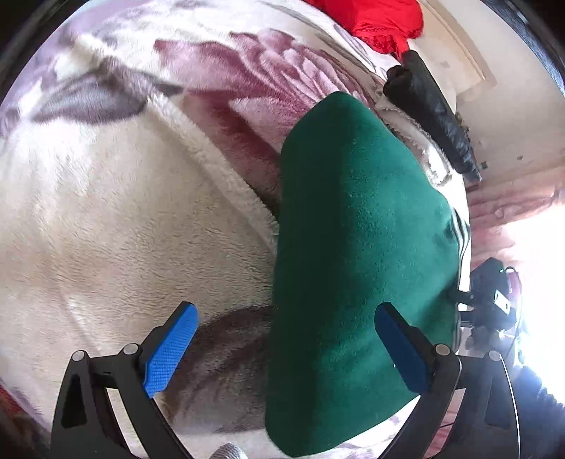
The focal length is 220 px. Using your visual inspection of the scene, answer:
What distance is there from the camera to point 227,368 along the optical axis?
0.153m

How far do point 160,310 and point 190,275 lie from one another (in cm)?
3.7

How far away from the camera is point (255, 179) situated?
195 millimetres

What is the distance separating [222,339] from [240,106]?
8.93 inches

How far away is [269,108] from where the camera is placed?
21.9cm

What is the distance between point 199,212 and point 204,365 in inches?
4.84

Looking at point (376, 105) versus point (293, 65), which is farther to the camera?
point (376, 105)

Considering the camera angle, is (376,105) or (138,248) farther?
(376,105)

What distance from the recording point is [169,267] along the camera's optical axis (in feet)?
0.481

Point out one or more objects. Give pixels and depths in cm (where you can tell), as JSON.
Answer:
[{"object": "green garment", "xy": [357, 268]}, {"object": "floral fleece blanket", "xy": [123, 219], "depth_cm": 13.3}]

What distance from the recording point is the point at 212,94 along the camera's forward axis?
18.7 cm

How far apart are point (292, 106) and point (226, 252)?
197 mm

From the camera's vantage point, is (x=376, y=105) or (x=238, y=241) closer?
(x=238, y=241)

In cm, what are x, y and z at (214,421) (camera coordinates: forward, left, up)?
(13.5, 6.2, -15.9)

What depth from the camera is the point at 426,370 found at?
55mm

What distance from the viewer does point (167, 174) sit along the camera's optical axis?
15.5cm

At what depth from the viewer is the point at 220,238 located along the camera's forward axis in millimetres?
170

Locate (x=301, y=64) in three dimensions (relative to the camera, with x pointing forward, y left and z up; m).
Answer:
(0.278, -0.026, 0.292)
